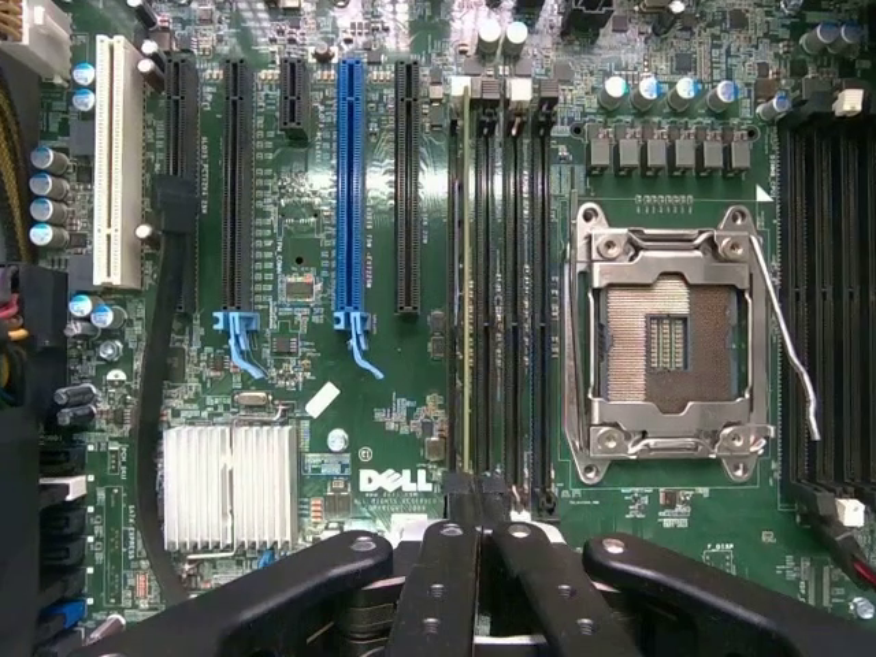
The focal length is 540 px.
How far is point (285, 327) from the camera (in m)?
0.197
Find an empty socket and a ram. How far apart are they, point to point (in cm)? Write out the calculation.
Empty socket: at (667, 342), depth: about 19.8 cm
Ram: at (467, 274), depth: about 19.7 cm
Gap across the image: about 7.8 cm
Depth gap = 19.8 - 19.7 = 0.1 cm
Straight-line distance = sqrt(gap across the image^2 + depth gap^2) = sqrt(7.8^2 + 0.1^2) = 7.8 cm
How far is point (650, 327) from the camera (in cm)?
19.7
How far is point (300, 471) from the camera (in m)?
0.196
